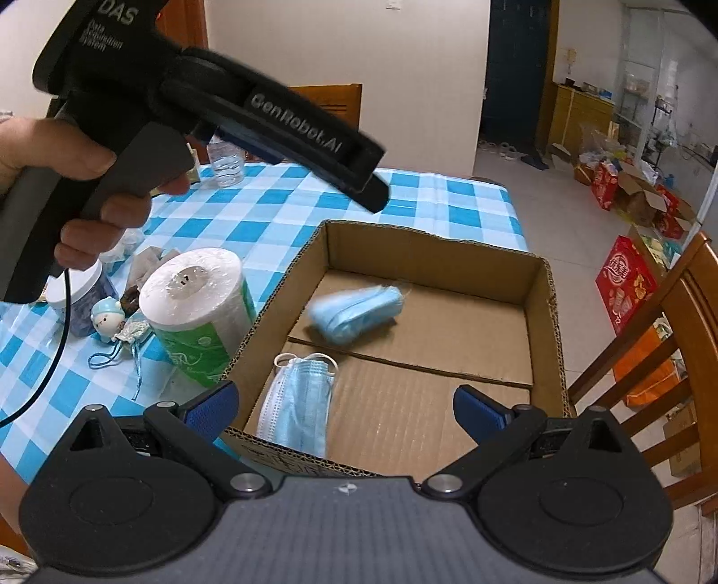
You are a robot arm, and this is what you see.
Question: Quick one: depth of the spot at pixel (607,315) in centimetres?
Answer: That's 138.8 centimeters.

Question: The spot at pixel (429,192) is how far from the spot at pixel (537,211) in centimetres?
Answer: About 199.2 centimeters, straight-line.

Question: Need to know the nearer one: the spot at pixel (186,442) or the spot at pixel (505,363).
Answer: The spot at pixel (186,442), by the look of it.

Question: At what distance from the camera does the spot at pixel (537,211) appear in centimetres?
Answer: It's roughly 207.8 centimeters from the lens.

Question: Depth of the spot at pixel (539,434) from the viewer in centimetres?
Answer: Looks like 7.6 centimeters.

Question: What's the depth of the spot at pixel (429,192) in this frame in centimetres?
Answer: 58.5 centimeters, roughly.

